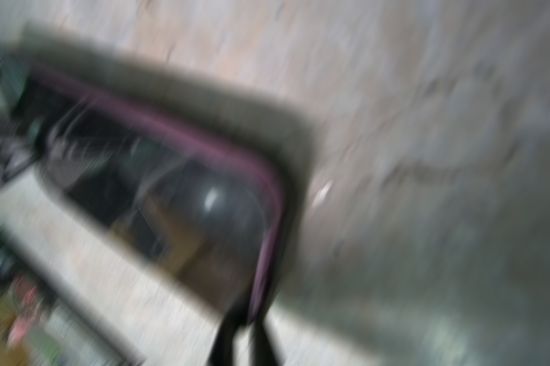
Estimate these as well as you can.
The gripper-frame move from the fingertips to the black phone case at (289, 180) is 1 centimetre to the right, 6 centimetres up and 0 centimetres forward.
